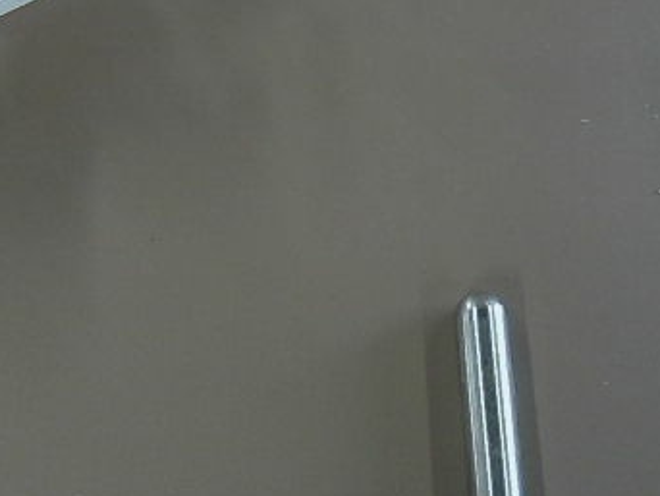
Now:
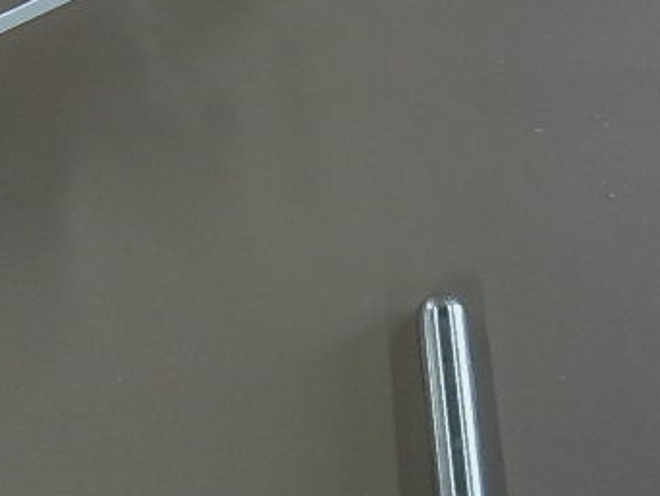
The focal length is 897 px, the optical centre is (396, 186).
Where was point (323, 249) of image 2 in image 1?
[356, 243]
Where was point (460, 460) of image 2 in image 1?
[499, 468]
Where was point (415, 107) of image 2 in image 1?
[455, 93]
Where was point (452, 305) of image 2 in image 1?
[493, 305]
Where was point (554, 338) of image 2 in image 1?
[598, 341]
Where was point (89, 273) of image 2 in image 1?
[111, 263]
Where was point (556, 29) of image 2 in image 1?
[606, 13]
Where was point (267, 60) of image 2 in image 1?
[299, 41]
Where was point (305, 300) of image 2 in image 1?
[337, 295]
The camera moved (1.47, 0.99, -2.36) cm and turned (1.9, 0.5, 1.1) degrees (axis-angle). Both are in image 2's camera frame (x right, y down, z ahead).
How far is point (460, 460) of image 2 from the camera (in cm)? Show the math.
Match in image 1: (499, 468)
Lens distortion: small
Corrected for the turn = (499, 468) rotated by (-1.9, -0.5, -1.1) degrees = (498, 499)
Shift in y = 499 − 460 = 39 px
Pixels from centre = 499 − 186 = 313 px
Depth = (focal length × move down − pixels from centre × move ahead) ÷ shift = (897 × 0.99 − 313 × (-2.36)) ÷ 39 = (888.03 − (-738.68)) ÷ 39 = 1626.71 ÷ 39 = 41.7 cm
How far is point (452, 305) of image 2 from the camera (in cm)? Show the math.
Match in image 1: (493, 305)
Lens distortion: small
Corrected for the turn = (493, 305) rotated by (-1.9, -0.5, -1.1) degrees = (488, 333)
Shift in x = 488 − 452 = 36 px
Pixels from centre = 488 − 396 = 92 px
Depth = (focal length × move right − pixels from centre × move ahead) ÷ shift = (897 × 1.47 − 92 × (-2.36)) ÷ 36 = (1318.59 − (-217.12)) ÷ 36 = 1535.71 ÷ 36 = 42.7 cm
